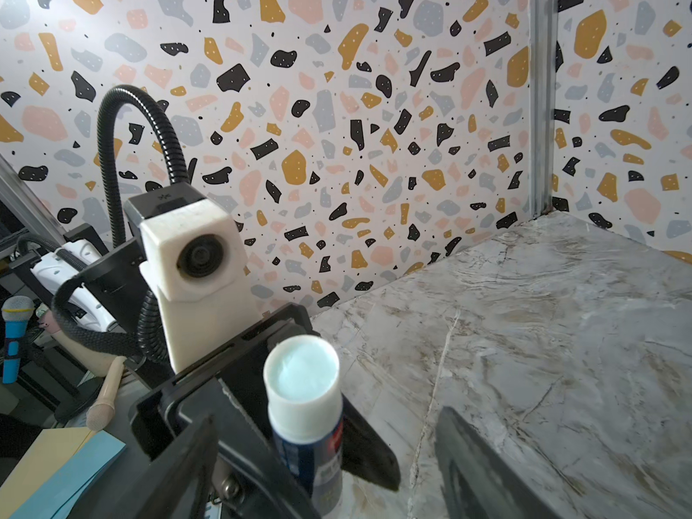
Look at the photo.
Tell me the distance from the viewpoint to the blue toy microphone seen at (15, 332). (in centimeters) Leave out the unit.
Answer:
60.2
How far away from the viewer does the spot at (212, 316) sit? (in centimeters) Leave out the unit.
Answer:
14.1
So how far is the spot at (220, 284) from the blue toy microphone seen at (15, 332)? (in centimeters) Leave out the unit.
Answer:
84.2
